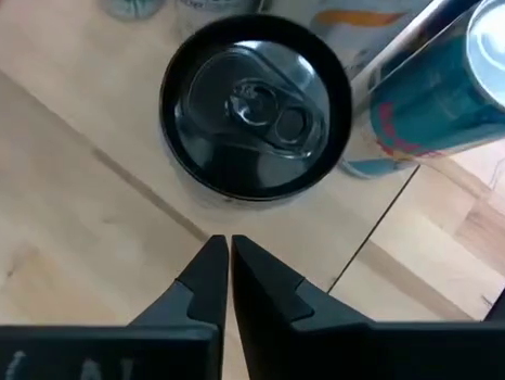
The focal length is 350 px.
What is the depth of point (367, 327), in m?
0.036
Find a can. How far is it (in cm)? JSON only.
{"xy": [462, 97], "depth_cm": 12.7}
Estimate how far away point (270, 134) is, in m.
0.184
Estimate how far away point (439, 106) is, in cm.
13.6
